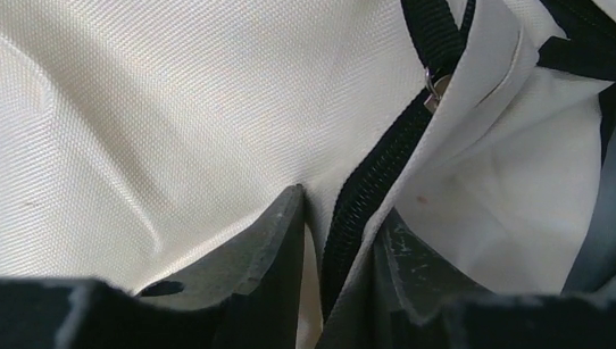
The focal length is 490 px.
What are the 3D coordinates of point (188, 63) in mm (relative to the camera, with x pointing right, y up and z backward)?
(-31, 30, -131)

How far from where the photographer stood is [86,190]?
145 mm

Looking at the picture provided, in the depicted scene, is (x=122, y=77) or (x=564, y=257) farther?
(x=564, y=257)

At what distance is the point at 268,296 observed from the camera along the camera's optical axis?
0.084 m

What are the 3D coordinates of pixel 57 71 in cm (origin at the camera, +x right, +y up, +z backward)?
(-6.6, 2.7, -13.4)

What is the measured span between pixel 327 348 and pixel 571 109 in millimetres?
138

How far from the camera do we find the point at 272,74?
0.129m

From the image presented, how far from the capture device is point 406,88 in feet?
0.400

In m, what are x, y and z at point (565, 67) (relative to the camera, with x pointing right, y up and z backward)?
(0.079, 0.033, -0.142)

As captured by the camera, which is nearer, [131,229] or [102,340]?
[102,340]

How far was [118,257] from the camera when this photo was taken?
0.499ft

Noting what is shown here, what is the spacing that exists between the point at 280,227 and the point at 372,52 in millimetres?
50

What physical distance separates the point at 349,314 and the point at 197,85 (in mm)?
71

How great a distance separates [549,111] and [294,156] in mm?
89

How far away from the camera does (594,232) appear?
0.232m

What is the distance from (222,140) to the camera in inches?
5.49

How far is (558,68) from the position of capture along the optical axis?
0.464 feet

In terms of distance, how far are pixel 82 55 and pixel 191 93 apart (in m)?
0.030

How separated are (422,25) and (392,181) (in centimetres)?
3.5

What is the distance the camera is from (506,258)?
0.665 feet

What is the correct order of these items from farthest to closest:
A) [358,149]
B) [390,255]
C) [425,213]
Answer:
[425,213]
[358,149]
[390,255]

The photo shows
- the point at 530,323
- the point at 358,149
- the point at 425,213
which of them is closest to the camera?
the point at 530,323

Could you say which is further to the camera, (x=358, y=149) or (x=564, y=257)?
(x=564, y=257)
